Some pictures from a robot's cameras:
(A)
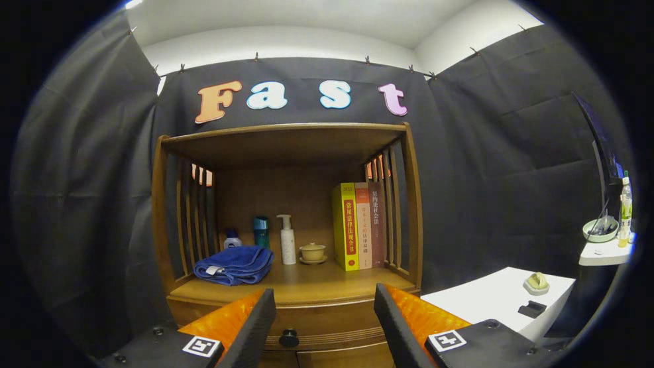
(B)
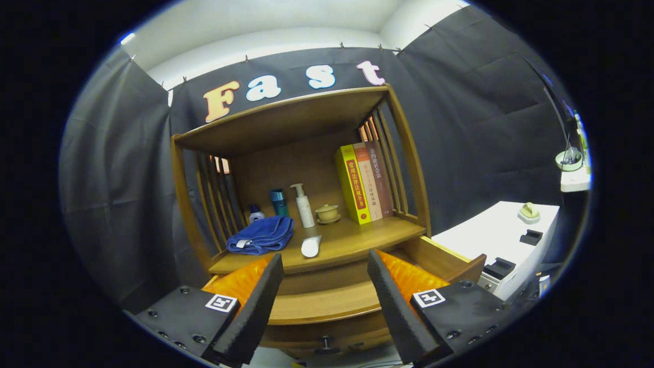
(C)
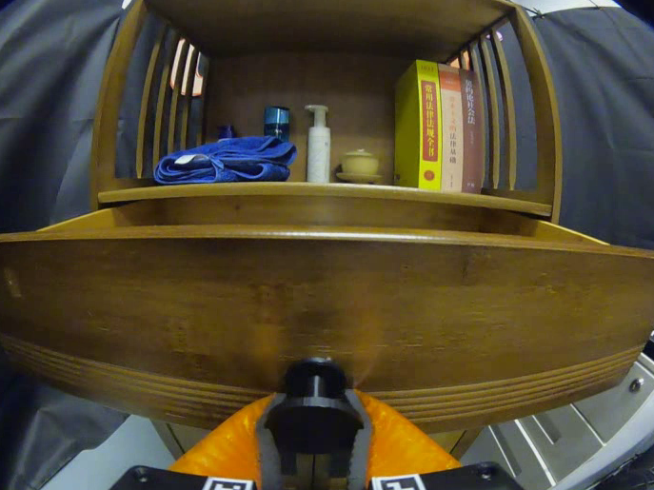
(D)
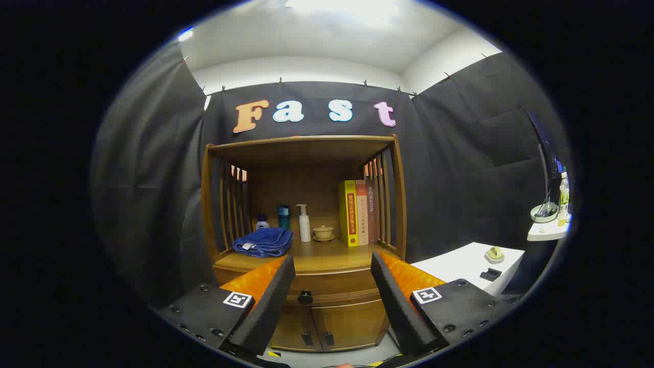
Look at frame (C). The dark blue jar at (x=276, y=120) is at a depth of 62.3cm.
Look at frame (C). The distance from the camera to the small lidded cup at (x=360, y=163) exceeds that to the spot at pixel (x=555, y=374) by 44.7cm.
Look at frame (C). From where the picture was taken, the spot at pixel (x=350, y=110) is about 67.9cm away.
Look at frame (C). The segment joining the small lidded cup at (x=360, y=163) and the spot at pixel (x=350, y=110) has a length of 19.7cm.
